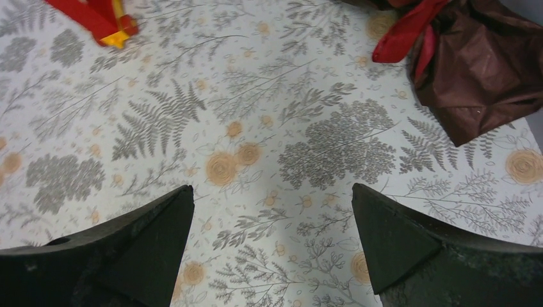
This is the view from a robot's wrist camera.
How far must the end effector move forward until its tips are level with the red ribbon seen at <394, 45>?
8 in
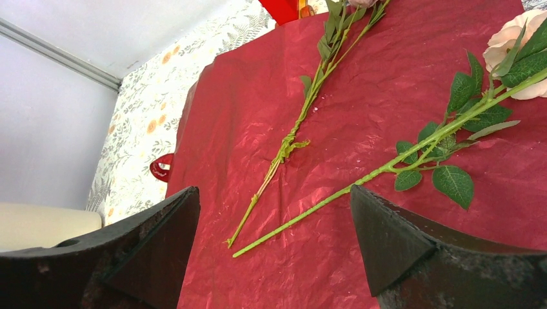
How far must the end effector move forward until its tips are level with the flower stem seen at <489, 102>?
4 in
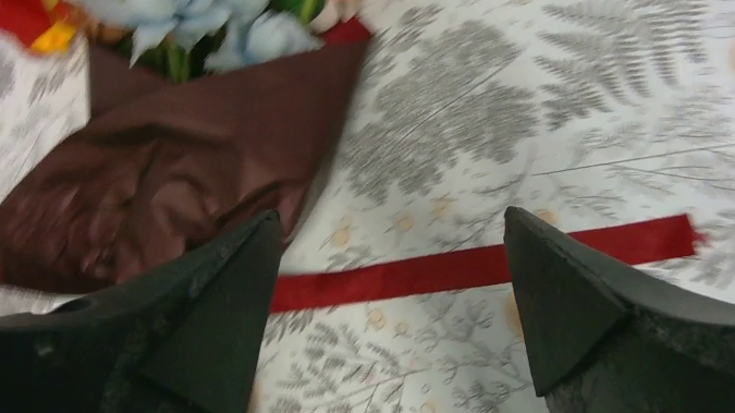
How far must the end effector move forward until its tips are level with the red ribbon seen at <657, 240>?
3 in
